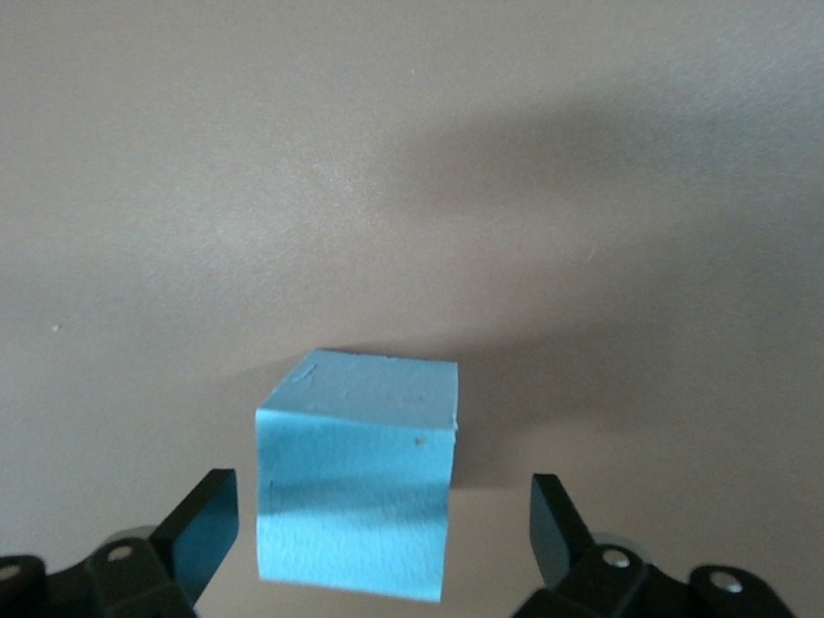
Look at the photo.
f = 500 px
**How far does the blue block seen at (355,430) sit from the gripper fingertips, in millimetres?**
41

